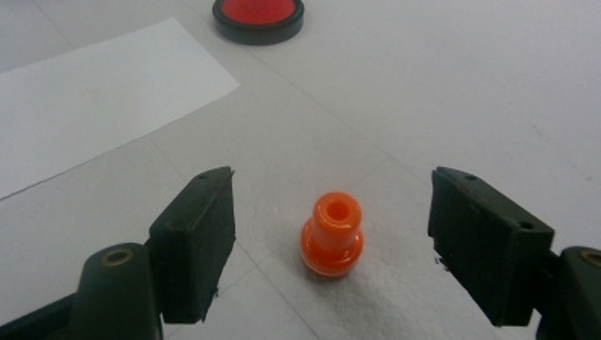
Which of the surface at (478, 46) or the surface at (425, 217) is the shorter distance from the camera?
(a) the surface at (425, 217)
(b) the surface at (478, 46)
a
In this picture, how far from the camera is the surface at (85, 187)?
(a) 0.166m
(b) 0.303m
a
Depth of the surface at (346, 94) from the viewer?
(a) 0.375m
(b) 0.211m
b
